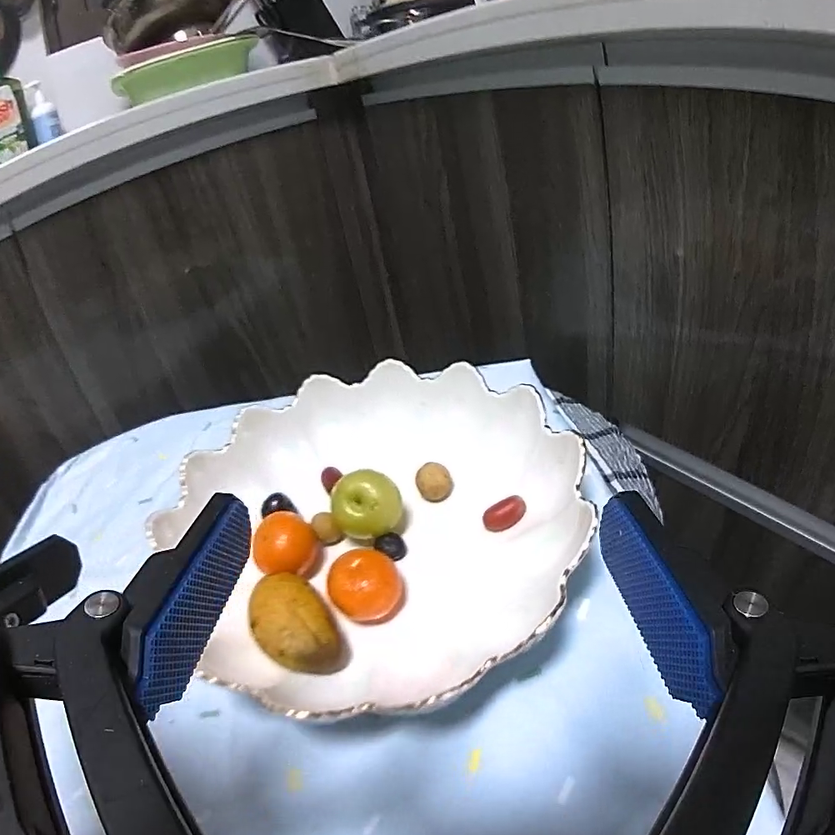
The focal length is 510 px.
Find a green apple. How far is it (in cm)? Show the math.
Pixel: (365, 504)
Edges: (332, 515), (400, 495)
Apparent size = √((400 − 332)² + (515 − 495)²) = 71 px
Physical size ≈ 4.7 cm
Depth = focal length × physical size ÷ apparent size = 510 × 4.7 ÷ 71 = 33.8 cm
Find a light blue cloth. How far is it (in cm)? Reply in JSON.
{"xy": [417, 783], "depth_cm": 19.3}
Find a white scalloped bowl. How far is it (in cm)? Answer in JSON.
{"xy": [501, 583], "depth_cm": 28.8}
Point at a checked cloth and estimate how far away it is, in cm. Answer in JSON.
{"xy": [613, 450], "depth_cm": 38.2}
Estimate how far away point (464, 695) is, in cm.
23.6
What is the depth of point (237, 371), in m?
0.649
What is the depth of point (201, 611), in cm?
8.5
